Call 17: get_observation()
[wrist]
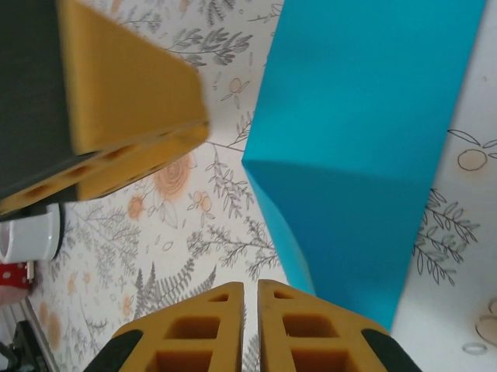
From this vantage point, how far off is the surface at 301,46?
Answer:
The camera is separated from the surface at 301,46 by 16.3 centimeters.
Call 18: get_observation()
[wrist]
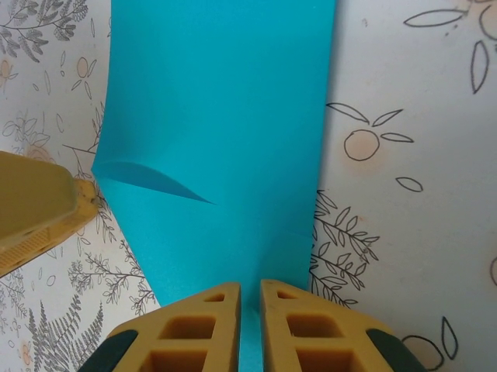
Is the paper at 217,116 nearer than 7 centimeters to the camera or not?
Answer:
No
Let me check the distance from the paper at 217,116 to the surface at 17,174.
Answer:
A string stretched from the paper at 217,116 to the surface at 17,174 would measure 6.1 centimeters.
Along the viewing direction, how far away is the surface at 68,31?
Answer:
The distance from the camera to the surface at 68,31 is 14.7 centimeters.
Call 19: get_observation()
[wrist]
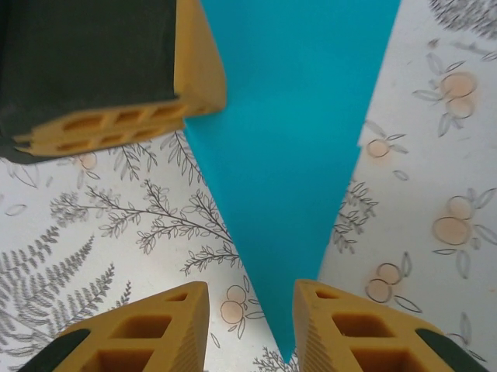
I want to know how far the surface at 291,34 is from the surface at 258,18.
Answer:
As the crow flies, the surface at 291,34 to the surface at 258,18 is 1.8 centimeters.
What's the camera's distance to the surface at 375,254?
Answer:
Seen from the camera, the surface at 375,254 lies at a depth of 12.4 centimeters.
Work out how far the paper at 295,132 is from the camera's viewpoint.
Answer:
The distance from the camera to the paper at 295,132 is 13.5 centimeters.
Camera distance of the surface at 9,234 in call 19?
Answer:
The surface at 9,234 in call 19 sits 16.2 centimeters from the camera.
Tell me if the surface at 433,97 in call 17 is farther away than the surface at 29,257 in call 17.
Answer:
No
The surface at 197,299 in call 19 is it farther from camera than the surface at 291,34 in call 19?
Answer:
No
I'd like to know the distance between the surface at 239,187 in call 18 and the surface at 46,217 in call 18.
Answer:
A straight line from the surface at 239,187 in call 18 to the surface at 46,217 in call 18 would be 6.0 centimeters long.
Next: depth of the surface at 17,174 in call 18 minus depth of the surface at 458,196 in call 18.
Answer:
From the viewpoint, the surface at 17,174 in call 18 is farther than the surface at 458,196 in call 18 by approximately 2.2 centimeters.
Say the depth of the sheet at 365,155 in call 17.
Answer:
Relative to the camera, the sheet at 365,155 in call 17 sits at a depth of 13.4 centimeters.
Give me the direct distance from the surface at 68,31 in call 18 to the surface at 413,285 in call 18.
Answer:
Taking depth into account, the surface at 68,31 in call 18 and the surface at 413,285 in call 18 are 17.7 centimeters apart.
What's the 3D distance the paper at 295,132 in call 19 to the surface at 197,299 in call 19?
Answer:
The surface at 197,299 in call 19 lies at a distance from the paper at 295,132 in call 19 of about 8.5 centimeters.
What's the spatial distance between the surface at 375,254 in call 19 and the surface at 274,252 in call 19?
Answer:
Between the surface at 375,254 in call 19 and the surface at 274,252 in call 19, the distance is 4.1 centimeters.
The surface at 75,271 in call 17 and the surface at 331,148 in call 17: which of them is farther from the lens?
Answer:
Comparing the surface at 75,271 in call 17 with the surface at 331,148 in call 17, the object at greater depth is the surface at 75,271 in call 17.
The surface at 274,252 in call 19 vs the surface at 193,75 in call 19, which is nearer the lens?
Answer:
Looking at the surface at 274,252 in call 19 and the surface at 193,75 in call 19, the camera sits closer to the surface at 193,75 in call 19.
